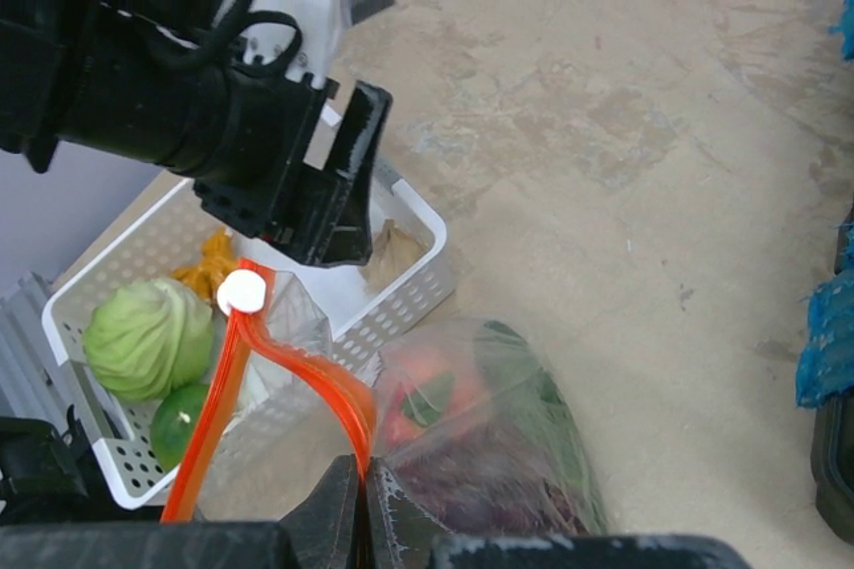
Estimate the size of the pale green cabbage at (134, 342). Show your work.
Real span ~ 9.1 cm
Endpoints: (85, 351), (211, 329)
Apparent span = sqrt((211 - 85)**2 + (351 - 329)**2) = 128 px
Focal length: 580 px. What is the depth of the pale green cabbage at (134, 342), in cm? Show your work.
Distance = focal length * real span / apparent span = 580 * 9.1 / 128 = 41.2 cm
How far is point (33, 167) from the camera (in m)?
0.217
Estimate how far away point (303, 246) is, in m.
0.312
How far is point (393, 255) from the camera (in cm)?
45.4
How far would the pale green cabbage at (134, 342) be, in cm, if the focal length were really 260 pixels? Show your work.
Distance = focal length * real span / apparent span = 260 * 9.1 / 128 = 18.5 cm
